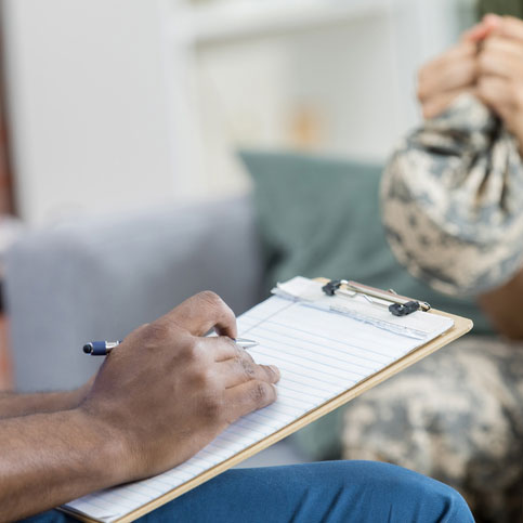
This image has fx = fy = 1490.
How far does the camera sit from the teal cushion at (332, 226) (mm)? 2138mm.
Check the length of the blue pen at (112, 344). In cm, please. 14.4cm.
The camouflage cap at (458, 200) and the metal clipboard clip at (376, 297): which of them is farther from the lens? The camouflage cap.
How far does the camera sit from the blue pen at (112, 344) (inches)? 48.4in.
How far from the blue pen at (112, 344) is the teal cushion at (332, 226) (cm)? 92.9cm.
